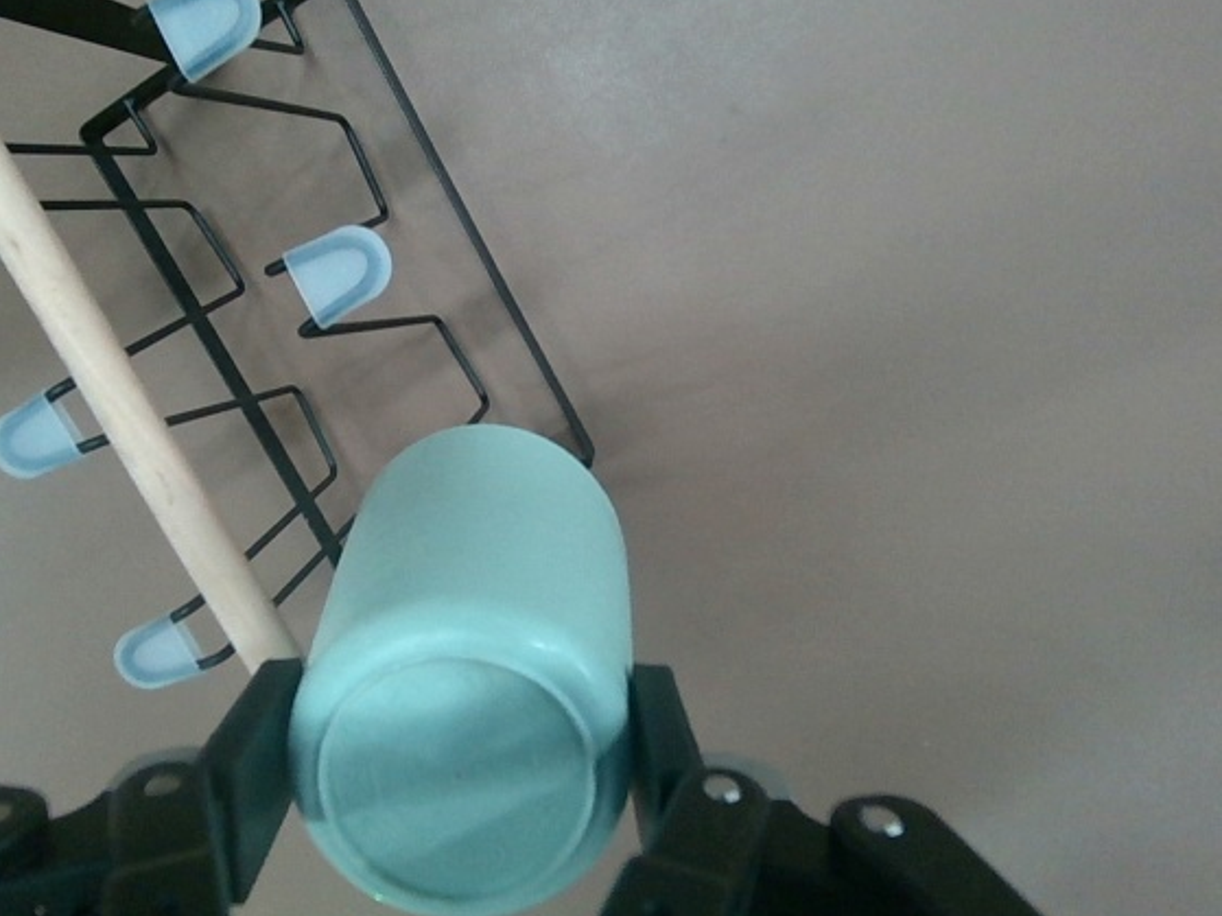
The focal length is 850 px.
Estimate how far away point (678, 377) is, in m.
0.356
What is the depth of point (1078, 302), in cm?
32.6
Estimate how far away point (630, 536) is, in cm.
37.6
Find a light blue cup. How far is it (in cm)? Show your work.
Pixel: (462, 705)
Edges: (308, 667), (629, 674)
Span in pixels = sqrt((629 - 308)^2 + (674 - 667)^2) = 321 px
Physical span ≈ 5.1 cm
Depth = focal length * physical span / span in pixels = 850 * 5.1 / 321 = 13.5 cm
